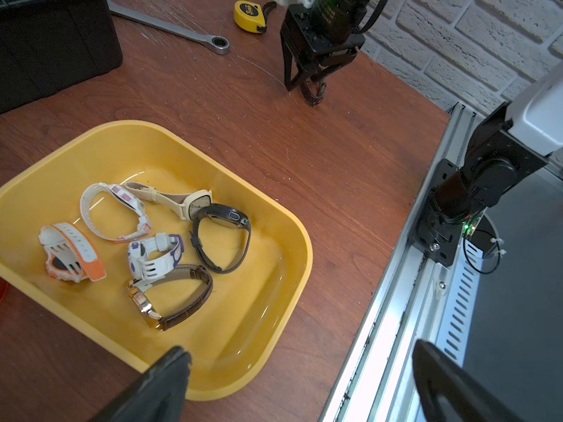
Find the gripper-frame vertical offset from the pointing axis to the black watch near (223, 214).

Move the gripper 1.0 in down.

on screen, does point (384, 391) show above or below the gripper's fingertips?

In the frame, point (384, 391) is below the gripper's fingertips.

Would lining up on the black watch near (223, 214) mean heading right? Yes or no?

No

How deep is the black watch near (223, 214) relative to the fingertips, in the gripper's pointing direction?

About 6.3 in along the axis.

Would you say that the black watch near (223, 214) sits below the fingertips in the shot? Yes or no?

No.

